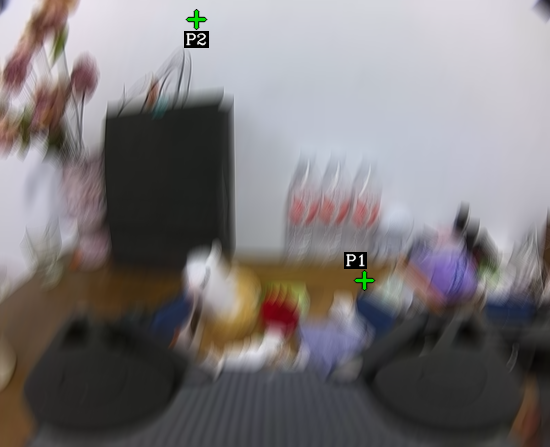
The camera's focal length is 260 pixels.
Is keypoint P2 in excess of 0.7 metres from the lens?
No
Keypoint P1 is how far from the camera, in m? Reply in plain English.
From the viewpoint of this photo, keypoint P1 is 0.406 metres away.
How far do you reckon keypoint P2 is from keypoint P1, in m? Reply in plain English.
Going straight from keypoint P2 to keypoint P1 covers 0.626 metres.
